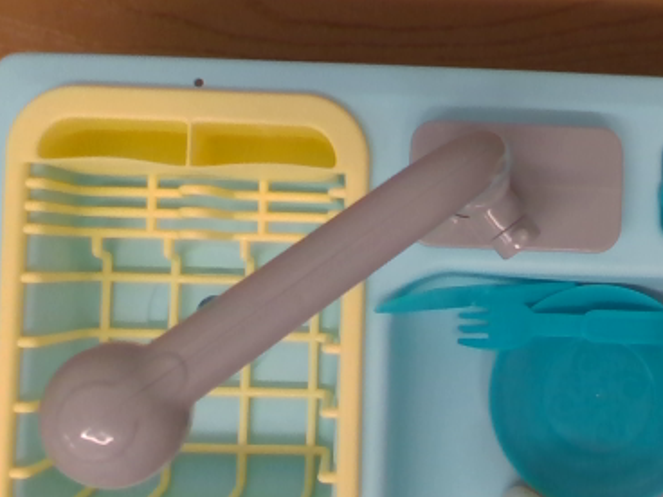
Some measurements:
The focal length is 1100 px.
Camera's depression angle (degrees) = 85
